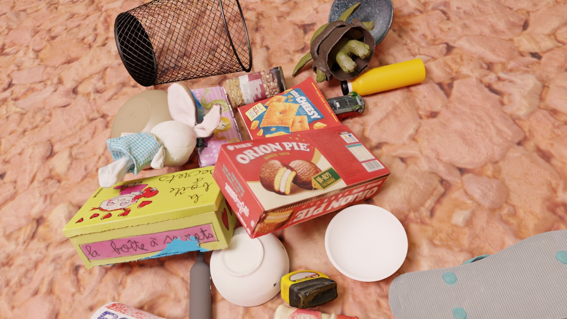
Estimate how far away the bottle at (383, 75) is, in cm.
72.7
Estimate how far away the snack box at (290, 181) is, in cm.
57.0
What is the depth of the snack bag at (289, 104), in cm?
69.0
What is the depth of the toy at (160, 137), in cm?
62.9
